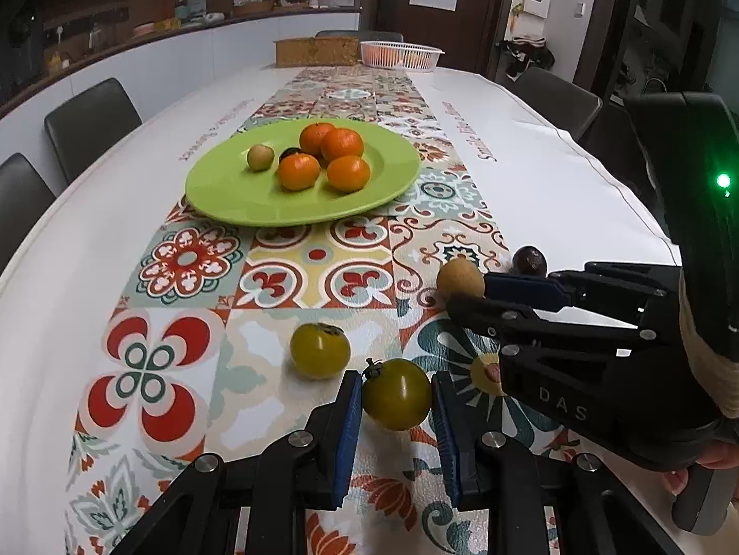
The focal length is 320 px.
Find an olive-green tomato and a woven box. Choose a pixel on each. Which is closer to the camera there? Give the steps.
Olive-green tomato: pixel (321, 350), depth ≈ 13.7 cm
Woven box: pixel (295, 52), depth ≈ 71.7 cm
Depths: 13.7 < 71.7
Closer to the camera: olive-green tomato
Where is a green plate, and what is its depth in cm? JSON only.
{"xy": [220, 185], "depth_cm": 23.8}
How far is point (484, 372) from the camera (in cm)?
16.3
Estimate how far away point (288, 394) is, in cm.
14.4
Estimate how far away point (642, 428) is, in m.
0.063
